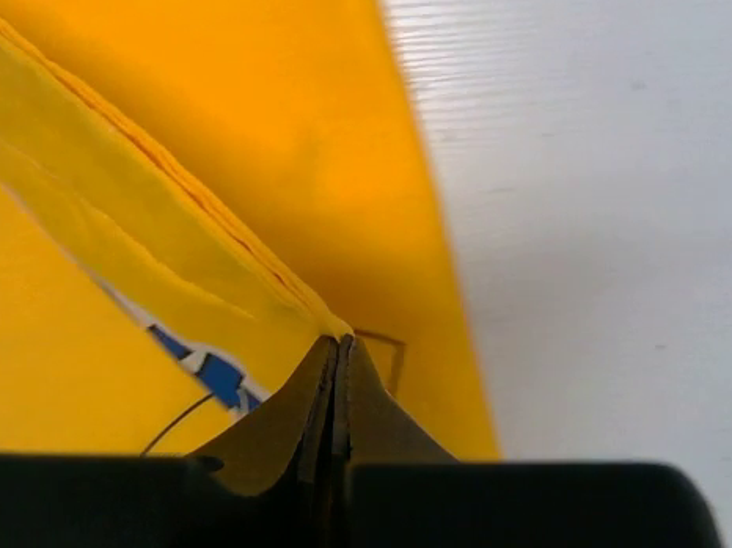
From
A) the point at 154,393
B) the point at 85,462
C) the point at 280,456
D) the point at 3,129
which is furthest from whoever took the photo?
the point at 154,393

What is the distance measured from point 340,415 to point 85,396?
215mm

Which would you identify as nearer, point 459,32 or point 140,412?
point 459,32

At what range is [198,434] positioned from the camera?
10.85 inches

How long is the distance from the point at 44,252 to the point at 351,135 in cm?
13.9

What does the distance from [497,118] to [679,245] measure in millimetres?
98

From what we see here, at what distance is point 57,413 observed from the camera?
272 millimetres

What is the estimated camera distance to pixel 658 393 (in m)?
0.278

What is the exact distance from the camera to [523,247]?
26.6 centimetres

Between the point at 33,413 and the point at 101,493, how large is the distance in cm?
28.0

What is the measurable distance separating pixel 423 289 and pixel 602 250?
8.0 centimetres

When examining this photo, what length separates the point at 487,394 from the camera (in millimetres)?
277

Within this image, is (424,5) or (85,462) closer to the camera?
(85,462)

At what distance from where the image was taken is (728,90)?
0.844 ft

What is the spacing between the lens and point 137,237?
223 millimetres

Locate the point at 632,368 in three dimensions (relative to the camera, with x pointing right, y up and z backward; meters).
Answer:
(0.121, -0.043, -0.276)

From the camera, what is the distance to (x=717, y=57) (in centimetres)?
25.5

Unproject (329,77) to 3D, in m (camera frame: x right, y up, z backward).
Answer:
(-0.015, 0.080, -0.251)

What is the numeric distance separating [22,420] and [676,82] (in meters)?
0.319

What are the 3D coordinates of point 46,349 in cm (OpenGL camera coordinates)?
(-14.0, -3.3, -26.8)

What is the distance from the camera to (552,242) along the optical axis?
266 mm

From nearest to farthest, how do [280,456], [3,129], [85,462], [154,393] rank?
[85,462] < [280,456] < [3,129] < [154,393]
